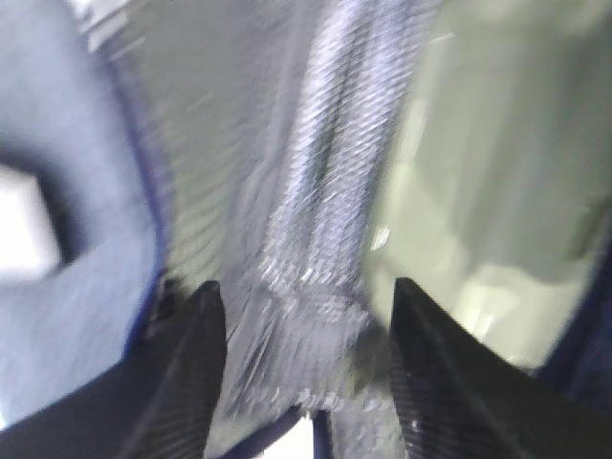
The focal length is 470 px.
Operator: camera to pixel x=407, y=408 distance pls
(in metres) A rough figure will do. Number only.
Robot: 0.10
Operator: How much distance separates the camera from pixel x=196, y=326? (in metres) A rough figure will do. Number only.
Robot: 0.09
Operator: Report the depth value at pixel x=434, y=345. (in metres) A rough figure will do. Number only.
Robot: 0.09
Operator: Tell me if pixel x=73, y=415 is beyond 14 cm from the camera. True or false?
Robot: false
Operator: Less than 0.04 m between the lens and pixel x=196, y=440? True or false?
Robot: false
